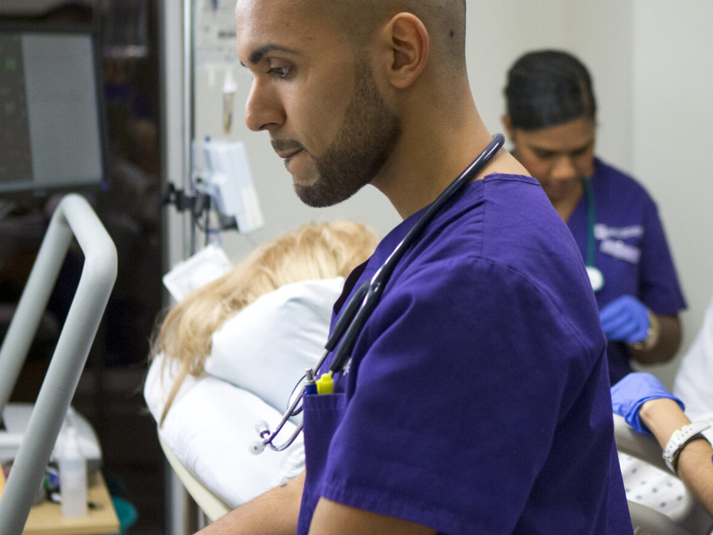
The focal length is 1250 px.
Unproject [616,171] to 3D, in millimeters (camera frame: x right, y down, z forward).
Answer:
(661, -244, 3140)

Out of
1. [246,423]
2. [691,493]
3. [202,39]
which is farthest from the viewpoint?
[202,39]

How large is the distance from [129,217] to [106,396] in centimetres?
57

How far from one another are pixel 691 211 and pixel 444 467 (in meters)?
2.59

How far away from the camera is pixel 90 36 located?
287cm

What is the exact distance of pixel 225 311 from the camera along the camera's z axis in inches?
86.6

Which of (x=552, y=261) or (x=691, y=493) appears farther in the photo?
(x=691, y=493)

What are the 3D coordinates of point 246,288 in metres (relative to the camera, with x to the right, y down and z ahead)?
(-0.19, 0.04, 2.23)

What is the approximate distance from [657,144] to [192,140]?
1306 millimetres

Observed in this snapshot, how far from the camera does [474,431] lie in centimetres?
95

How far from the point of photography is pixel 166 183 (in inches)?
134

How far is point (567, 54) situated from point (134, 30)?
4.36ft

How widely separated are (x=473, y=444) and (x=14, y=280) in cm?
304

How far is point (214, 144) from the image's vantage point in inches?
107

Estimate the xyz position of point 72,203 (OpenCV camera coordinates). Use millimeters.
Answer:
(-369, -84, 1704)

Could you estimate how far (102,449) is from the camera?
3.91 metres

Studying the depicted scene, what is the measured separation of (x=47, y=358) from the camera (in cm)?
380

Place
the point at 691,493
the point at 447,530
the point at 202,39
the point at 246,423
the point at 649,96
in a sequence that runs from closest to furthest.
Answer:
the point at 447,530, the point at 691,493, the point at 246,423, the point at 202,39, the point at 649,96

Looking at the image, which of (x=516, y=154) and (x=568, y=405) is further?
(x=516, y=154)

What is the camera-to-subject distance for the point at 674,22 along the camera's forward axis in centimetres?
329

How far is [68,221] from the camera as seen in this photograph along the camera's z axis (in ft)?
5.59

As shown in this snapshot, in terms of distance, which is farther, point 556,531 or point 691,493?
point 691,493

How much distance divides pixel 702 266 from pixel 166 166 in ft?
5.18
